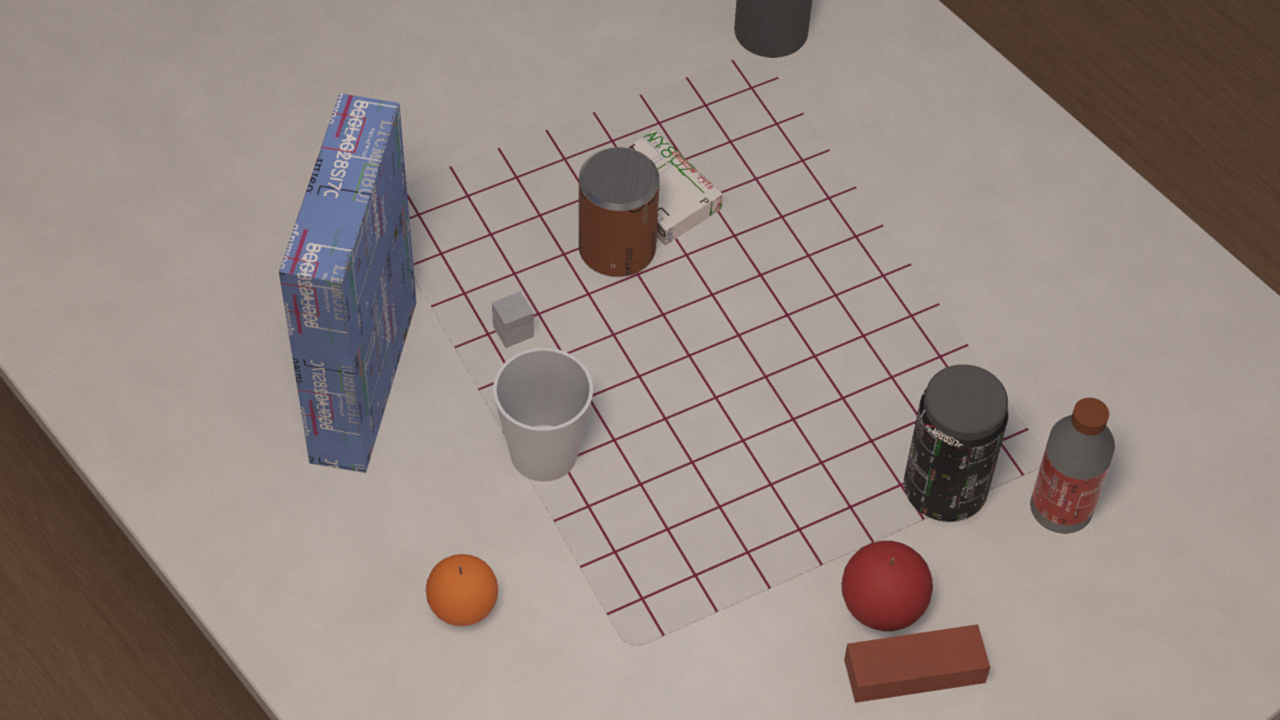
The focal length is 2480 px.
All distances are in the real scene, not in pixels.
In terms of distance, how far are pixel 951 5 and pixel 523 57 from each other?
1.471 meters

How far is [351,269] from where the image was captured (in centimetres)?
200.0

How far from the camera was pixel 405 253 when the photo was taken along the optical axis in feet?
7.279

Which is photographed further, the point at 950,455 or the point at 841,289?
the point at 841,289

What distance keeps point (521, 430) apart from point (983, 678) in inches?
17.49

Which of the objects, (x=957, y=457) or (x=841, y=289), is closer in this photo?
(x=957, y=457)

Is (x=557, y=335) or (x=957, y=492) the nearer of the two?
(x=957, y=492)

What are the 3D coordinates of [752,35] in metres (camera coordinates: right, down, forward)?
(0.112, -0.324, 2.481)

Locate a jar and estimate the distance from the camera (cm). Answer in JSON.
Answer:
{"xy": [956, 443], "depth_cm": 208.6}

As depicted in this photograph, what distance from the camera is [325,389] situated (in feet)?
6.910

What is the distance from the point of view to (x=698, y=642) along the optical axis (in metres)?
2.120

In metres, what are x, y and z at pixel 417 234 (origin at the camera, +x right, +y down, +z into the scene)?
(-0.211, -0.119, 2.360)

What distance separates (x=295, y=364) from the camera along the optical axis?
6.834 feet

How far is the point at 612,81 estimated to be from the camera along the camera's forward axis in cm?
247.6

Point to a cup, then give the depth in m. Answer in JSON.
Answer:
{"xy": [543, 403], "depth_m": 2.213}

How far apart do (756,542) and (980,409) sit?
0.778 feet

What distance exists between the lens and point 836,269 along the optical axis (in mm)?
2348

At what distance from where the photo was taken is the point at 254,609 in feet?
6.981

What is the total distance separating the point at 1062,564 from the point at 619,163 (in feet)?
1.766
